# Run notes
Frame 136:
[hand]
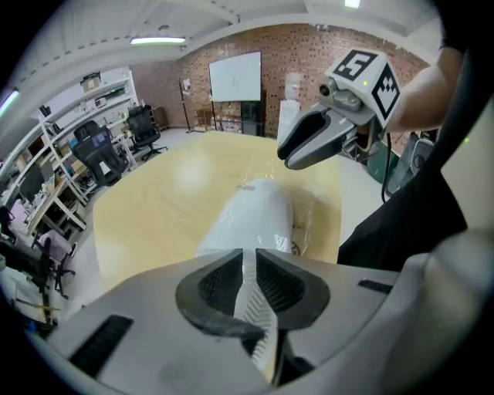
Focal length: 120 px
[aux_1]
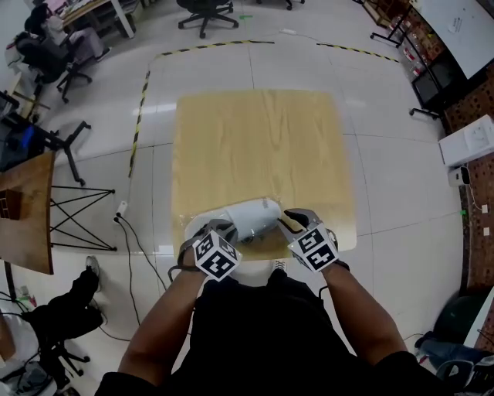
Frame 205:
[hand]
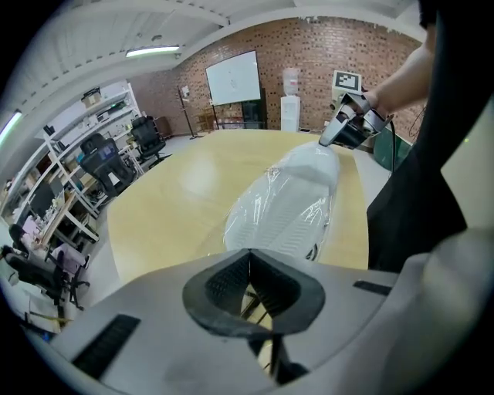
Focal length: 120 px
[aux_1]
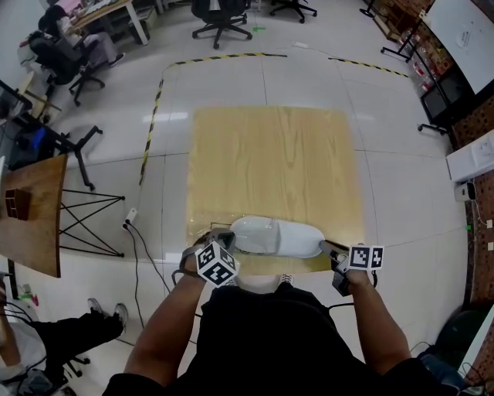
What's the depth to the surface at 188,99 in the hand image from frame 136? around 2.75 metres
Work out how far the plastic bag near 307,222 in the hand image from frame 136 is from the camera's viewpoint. around 0.18 metres
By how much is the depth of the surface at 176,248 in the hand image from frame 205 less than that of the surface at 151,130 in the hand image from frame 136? 1.72 metres
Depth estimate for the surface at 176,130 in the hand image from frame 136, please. around 3.59 metres
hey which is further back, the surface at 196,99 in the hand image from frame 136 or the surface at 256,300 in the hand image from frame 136 the surface at 196,99 in the hand image from frame 136
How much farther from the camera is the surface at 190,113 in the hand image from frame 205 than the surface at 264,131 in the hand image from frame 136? 0.62 metres
